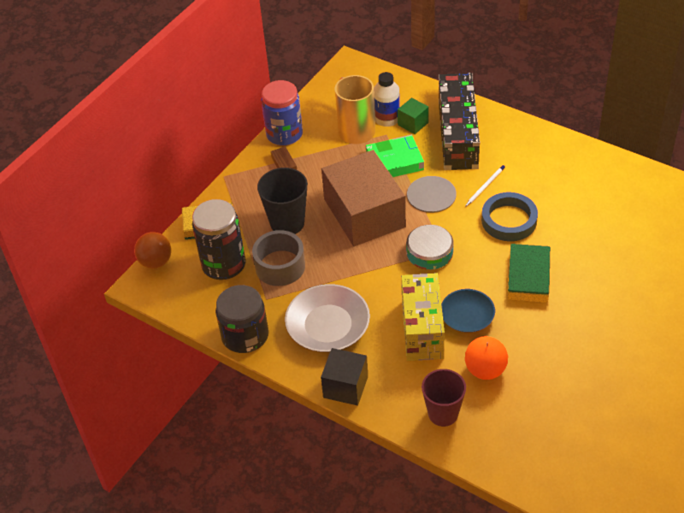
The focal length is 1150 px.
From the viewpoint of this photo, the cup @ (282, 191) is 215 cm away.
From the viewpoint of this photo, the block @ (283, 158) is 225 cm away.
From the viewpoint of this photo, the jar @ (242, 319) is 190 cm away.
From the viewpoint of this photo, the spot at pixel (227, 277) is 207 cm away.
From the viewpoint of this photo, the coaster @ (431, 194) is 218 cm away.
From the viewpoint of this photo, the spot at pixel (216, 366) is 309 cm away.
